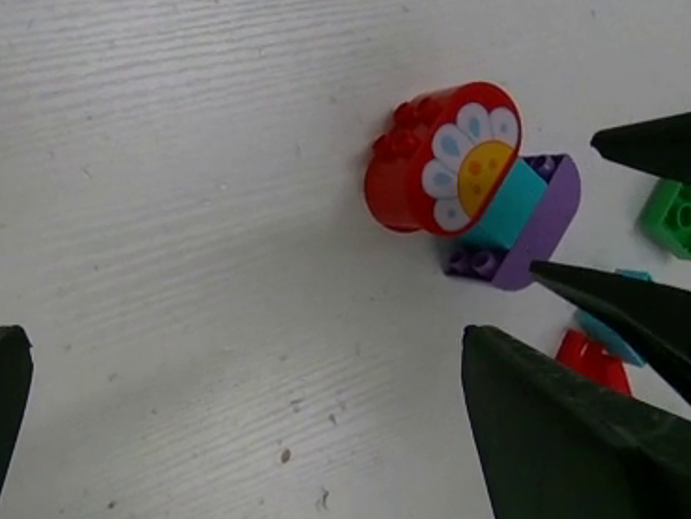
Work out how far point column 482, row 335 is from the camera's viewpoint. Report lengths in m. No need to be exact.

0.14 metres.

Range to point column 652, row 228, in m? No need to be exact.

0.37 metres.

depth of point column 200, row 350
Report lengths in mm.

274 millimetres.

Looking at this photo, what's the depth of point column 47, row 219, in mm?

245 millimetres.

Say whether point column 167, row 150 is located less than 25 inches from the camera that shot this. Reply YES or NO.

YES.

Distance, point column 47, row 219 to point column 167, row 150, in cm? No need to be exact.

5 centimetres.

